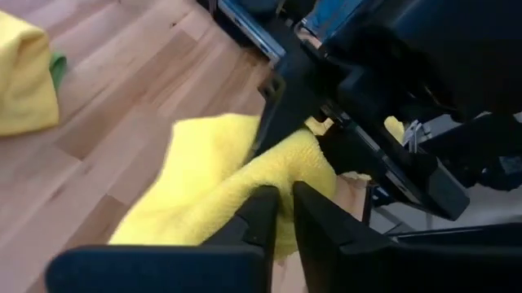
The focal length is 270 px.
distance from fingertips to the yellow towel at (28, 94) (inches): 13
